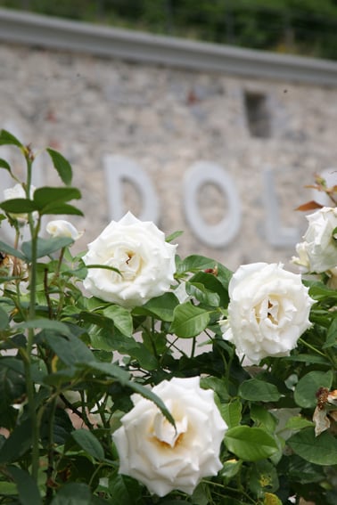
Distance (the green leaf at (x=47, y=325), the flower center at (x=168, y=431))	0.2 m
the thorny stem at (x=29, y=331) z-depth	1.3 m
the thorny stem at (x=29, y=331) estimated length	0.3 m
